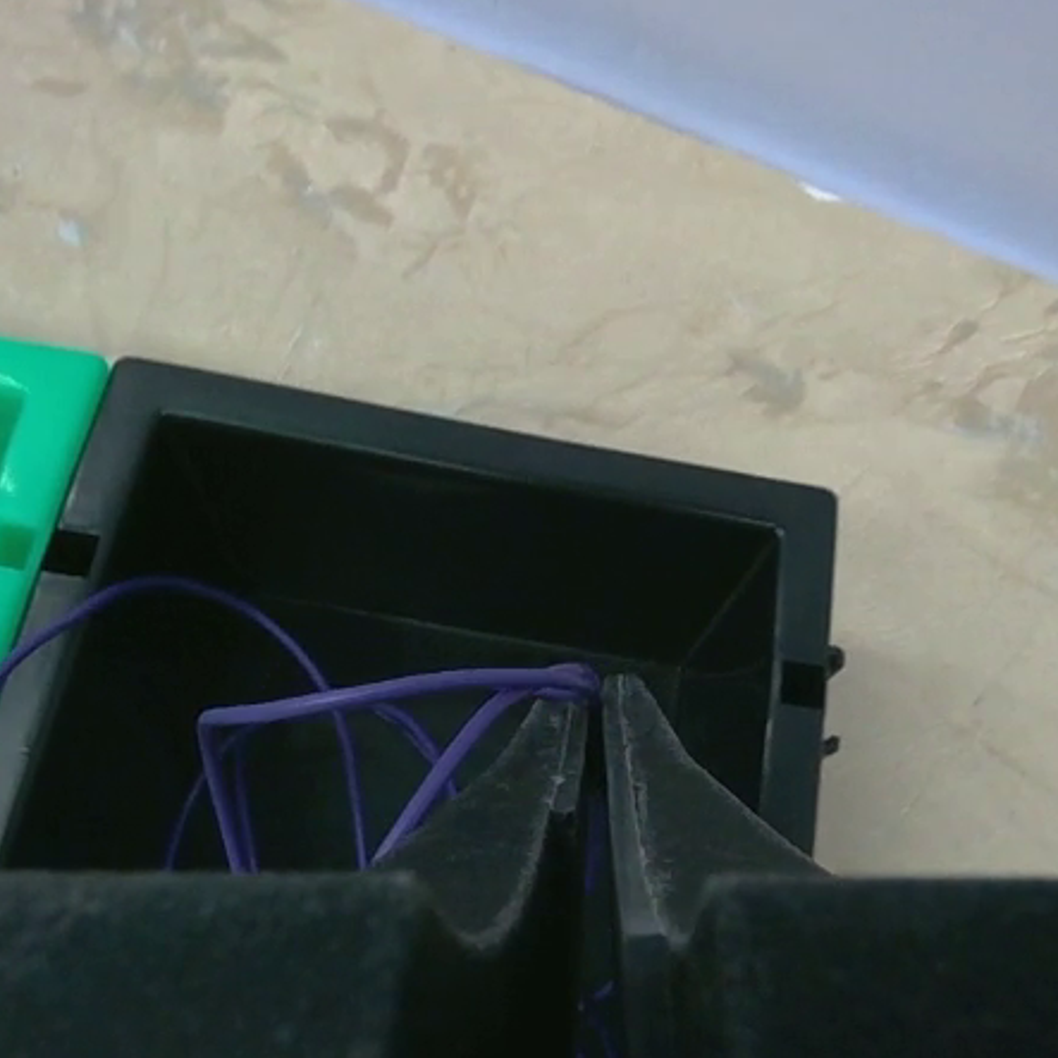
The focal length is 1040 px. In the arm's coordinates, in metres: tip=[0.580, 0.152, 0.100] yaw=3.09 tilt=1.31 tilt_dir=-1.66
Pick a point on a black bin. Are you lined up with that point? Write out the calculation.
Black bin: pixel (433, 540)
Going straight down, the gripper lands at: (549, 812)
Offset right in the image ≈ -0.026 m
Offset up in the image ≈ 0.038 m
Image right, in the arm's axes = (cos(yaw), sin(yaw)) = (cos(3.09), sin(3.09)) = (-0.999, 0.052)
Image up, in the arm's axes = (-sin(yaw), cos(yaw)) = (-0.052, -0.999)
Move = offset right × image right + offset up × image up = -0.026 × (-0.999, 0.052) + 0.038 × (-0.052, -0.999) = (0.024, -0.039) m
Target = tip + move = (0.580, 0.152) + (0.024, -0.039) = (0.604, 0.113) m
Distance to move = √(0.024² + (-0.039)²) = 0.046 m
Lined up (within 0.02 m)? 0.046 ≥ 0.02, so no
